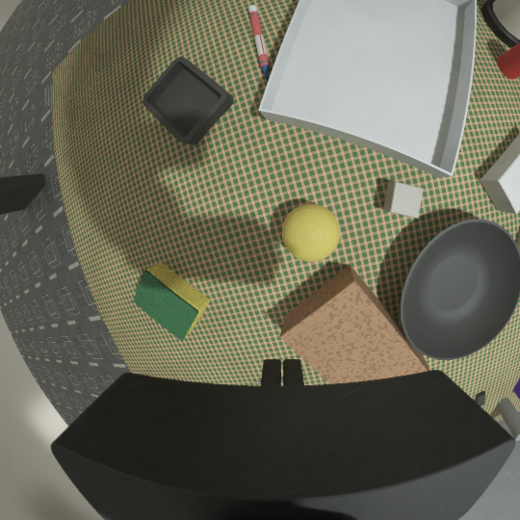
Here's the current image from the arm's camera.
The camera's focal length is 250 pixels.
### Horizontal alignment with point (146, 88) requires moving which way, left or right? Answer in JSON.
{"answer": "left"}

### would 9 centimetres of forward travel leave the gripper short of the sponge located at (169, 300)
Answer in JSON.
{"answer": true}

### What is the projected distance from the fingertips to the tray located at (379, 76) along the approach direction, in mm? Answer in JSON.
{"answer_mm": 104}

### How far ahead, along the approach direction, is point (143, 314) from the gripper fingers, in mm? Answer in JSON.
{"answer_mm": 211}

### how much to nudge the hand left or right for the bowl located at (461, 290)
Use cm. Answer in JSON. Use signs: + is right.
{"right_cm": 22.2}

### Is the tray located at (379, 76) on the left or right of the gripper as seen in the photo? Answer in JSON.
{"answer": "right"}

